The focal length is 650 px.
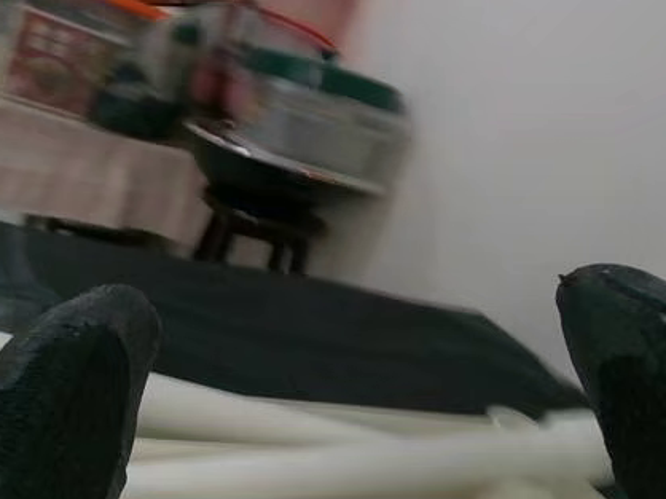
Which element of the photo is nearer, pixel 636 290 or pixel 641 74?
pixel 636 290

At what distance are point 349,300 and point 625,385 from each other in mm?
746

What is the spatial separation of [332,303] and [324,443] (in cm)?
39.0

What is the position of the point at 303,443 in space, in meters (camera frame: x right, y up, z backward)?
(-0.019, -0.123, -0.413)

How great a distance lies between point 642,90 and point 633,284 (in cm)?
84.6

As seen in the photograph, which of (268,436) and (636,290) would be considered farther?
(268,436)

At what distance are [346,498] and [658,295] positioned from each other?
1.082 feet

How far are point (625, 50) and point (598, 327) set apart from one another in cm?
87.9

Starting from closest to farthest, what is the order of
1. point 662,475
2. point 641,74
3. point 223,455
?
point 662,475, point 223,455, point 641,74

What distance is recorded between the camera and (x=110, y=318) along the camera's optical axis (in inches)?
3.26

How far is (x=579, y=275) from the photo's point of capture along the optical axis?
9.9cm

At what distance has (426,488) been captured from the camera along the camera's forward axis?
16.17 inches

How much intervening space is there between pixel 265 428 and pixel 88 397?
0.34m

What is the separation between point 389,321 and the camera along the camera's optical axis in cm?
81.0

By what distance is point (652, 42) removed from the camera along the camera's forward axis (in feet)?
2.71

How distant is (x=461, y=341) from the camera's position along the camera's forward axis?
813 millimetres

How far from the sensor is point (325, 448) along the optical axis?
413 mm

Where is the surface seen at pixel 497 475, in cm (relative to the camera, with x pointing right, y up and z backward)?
(11.2, -15.3, -44.5)

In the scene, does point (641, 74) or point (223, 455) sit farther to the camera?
point (641, 74)

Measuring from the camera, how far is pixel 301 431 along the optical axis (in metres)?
0.42

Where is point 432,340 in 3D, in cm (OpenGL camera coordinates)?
(12.1, -10.9, -79.4)

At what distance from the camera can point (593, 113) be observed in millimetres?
870

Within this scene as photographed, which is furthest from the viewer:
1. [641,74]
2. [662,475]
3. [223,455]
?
[641,74]
